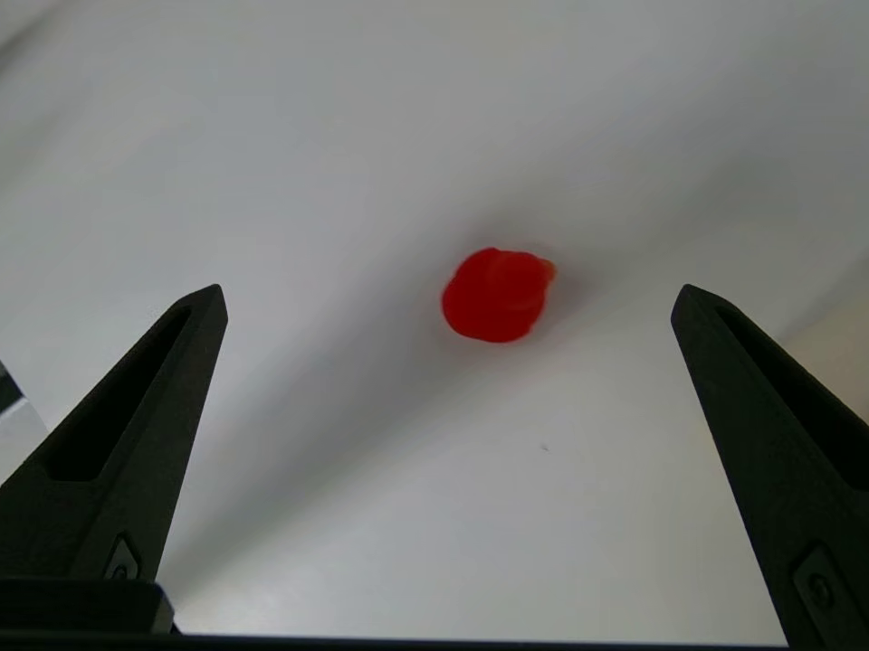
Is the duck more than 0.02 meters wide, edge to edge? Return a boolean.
True

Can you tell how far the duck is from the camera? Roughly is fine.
0.30 meters.

